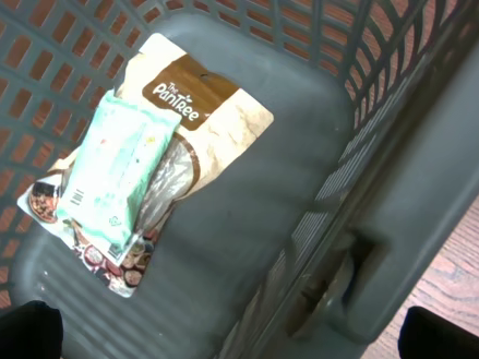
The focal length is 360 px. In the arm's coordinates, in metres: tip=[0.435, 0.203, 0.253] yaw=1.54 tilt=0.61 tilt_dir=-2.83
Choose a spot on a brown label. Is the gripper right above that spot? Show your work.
Brown label: pixel (187, 91)
Where the gripper would land: (284, 264)
Error right in the image ≈ -0.083 m
Error up in the image ≈ 0.155 m
Image right, in the arm's axes = (cos(yaw), sin(yaw)) = (cos(1.54), sin(1.54)) = (0.031, 1.000)
Image up, in the arm's axes = (-sin(yaw), cos(yaw)) = (-1.000, 0.031)
Move = error right × image right + error up × image up = -0.083 × (0.031, 1.000) + 0.155 × (-1.000, 0.031) = (-0.158, -0.078) m
Goal = tip + move = (0.435, 0.203) + (-0.158, -0.078) = (0.277, 0.125) m
Distance to move = √((-0.158)² + (-0.078)²) = 0.176 m
Lined up (within 0.02 m)? 0.176 ≥ 0.02, so no
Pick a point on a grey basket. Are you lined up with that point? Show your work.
Grey basket: pixel (270, 235)
Where the gripper would land: (284, 264)
Error right in the image ≈ -0.012 m
Error up in the image ≈ 0.026 m
Image right, in the arm's axes = (cos(yaw), sin(yaw)) = (cos(1.54), sin(1.54)) = (0.031, 1.000)
Image up, in the arm's axes = (-sin(yaw), cos(yaw)) = (-1.000, 0.031)
Move = error right × image right + error up × image up = -0.012 × (0.031, 1.000) + 0.026 × (-1.000, 0.031) = (-0.026, -0.011) m
Goal = tip + move = (0.435, 0.203) + (-0.026, -0.011) = (0.409, 0.192) m
Distance to move = √((-0.026)² + (-0.011)²) = 0.028 m
Lined up (within 0.02 m)? 0.028 ≥ 0.02, so no
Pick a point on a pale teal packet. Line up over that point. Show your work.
Pale teal packet: pixel (131, 129)
Where the gripper would land: (284, 264)
Error right in the image ≈ -0.122 m
Error up in the image ≈ 0.113 m
Image right, in the arm's axes = (cos(yaw), sin(yaw)) = (cos(1.54), sin(1.54)) = (0.031, 1.000)
Image up, in the arm's axes = (-sin(yaw), cos(yaw)) = (-1.000, 0.031)
Move = error right × image right + error up × image up = -0.122 × (0.031, 1.000) + 0.113 × (-1.000, 0.031) = (-0.117, -0.118) m
Goal = tip + move = (0.435, 0.203) + (-0.117, -0.118) = (0.318, 0.085) m
Distance to move = √((-0.117)² + (-0.118)²) = 0.166 m
Lined up before moving (within 0.02 m)? 0.166 ≥ 0.02, so no
